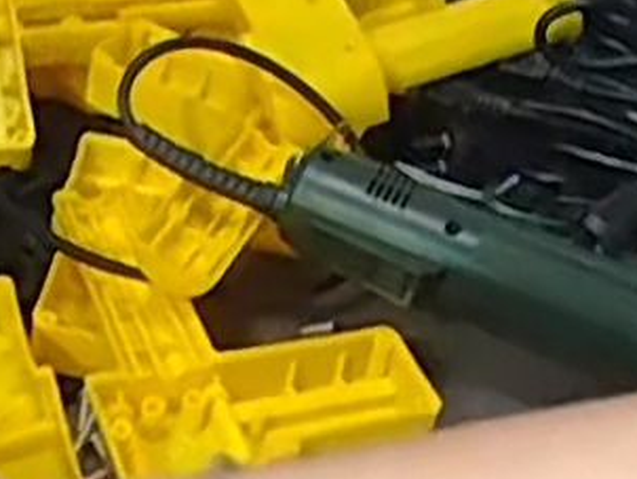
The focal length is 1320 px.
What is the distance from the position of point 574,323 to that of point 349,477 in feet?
0.713

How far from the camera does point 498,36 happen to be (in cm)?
57.0

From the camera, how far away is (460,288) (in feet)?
1.563

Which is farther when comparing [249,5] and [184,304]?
[249,5]

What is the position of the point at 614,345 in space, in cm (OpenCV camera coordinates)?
(10.5, 3.7, 47.4)

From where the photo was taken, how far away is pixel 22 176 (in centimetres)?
56.7

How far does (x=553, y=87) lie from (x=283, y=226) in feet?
0.532

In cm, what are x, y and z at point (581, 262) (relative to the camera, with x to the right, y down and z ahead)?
(9.3, 0.8, 47.3)

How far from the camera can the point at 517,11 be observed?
1.856ft

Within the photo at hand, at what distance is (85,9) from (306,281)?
18.1cm

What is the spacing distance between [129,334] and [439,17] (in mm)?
212

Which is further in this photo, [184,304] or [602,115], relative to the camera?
[602,115]

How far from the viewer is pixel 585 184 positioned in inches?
22.49

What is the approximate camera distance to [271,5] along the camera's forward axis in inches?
22.22

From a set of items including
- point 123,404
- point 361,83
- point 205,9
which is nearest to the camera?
point 123,404

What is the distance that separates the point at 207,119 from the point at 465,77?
11.6 cm

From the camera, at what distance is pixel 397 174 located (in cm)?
49.6

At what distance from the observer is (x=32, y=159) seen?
568mm

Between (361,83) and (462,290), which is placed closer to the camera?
(462,290)

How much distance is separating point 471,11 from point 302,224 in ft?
0.498

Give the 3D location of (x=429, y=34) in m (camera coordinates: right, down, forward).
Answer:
(0.049, -0.091, 0.588)

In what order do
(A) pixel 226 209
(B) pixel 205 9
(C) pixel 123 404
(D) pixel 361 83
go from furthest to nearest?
(B) pixel 205 9
(D) pixel 361 83
(A) pixel 226 209
(C) pixel 123 404

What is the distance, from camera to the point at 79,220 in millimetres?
508
